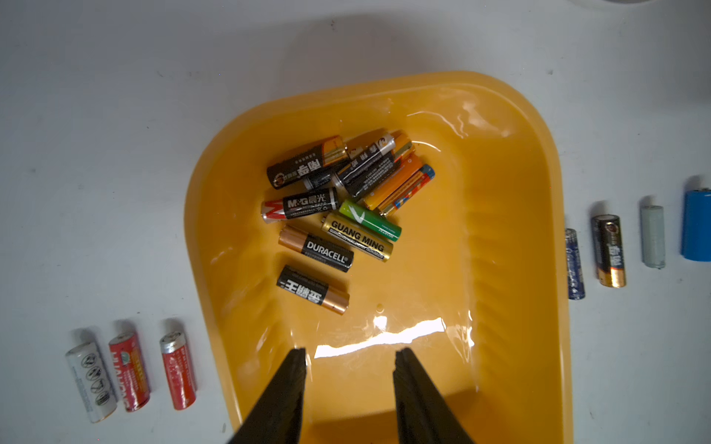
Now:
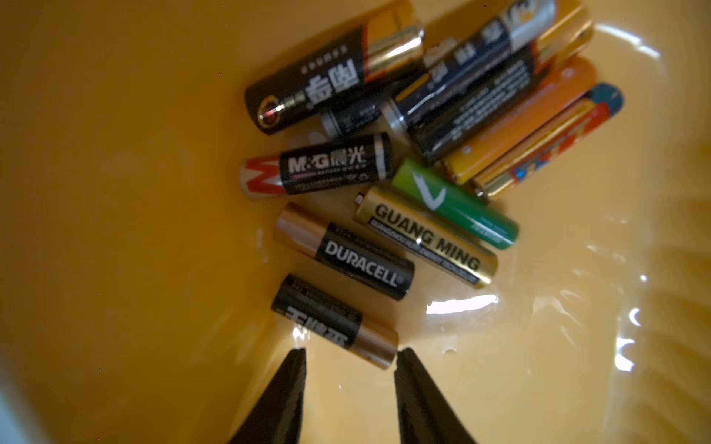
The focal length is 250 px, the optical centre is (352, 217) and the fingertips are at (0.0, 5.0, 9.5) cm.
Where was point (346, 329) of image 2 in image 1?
[320, 291]
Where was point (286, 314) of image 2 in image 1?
[286, 285]
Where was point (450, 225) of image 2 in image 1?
[368, 230]
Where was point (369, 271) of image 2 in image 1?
[330, 255]
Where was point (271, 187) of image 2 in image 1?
[278, 215]
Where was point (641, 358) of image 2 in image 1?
[473, 295]
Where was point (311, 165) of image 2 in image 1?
[299, 203]
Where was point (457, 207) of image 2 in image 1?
[370, 221]
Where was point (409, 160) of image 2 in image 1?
[346, 200]
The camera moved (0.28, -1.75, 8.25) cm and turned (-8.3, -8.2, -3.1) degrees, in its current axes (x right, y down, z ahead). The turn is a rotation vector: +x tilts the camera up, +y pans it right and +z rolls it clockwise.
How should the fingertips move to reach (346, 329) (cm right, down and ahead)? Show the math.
Match in image 1: (320, 291)
Lens distortion: small
Corrected for the turn = (320, 291) rotated by (8.3, 8.2, 3.1) degrees = (354, 252)
Disparity in y = 252 - 329 = -77 px
Pixels from centre = 252 - 217 = 35 px
Depth = (focal length × move down - pixels from centre × move ahead) / disparity = (250 × (-1.75) - 35 × 8.25) / (-77) = (-437.5 - 288.75) / (-77) = -726.25 / (-77) = 9.4 cm
Right of the camera ≈ -0.2 cm
Down from the camera ≈ 4.0 cm
Offset = (right, down, depth) - fingertips = (-0.2, 4.0, 9.4) - (0.0, 5.0, 9.5) = (-0.2, -1.0, -0.1) cm
Is that point where the fingertips would close? maybe
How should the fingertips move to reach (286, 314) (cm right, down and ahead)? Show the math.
Match in image 1: (286, 285)
Lens distortion: small
Corrected for the turn = (286, 285) rotated by (8.3, 8.2, 3.1) degrees = (322, 243)
Disparity in y = 243 - 314 = -71 px
Pixels from centre = 243 - 217 = 26 px
Depth = (focal length × move down - pixels from centre × move ahead) / disparity = (250 × (-1.75) - 26 × 8.25) / (-71) = (-437.5 - 214.5) / (-71) = -652 / (-71) = 9.2 cm
Right of the camera ≈ -2.4 cm
Down from the camera ≈ 3.3 cm
Offset = (right, down, depth) - fingertips = (-2.4, 3.3, 9.2) - (0.0, 5.0, 9.5) = (-2.4, -1.7, -0.3) cm
Is that point where the fingertips would close? maybe
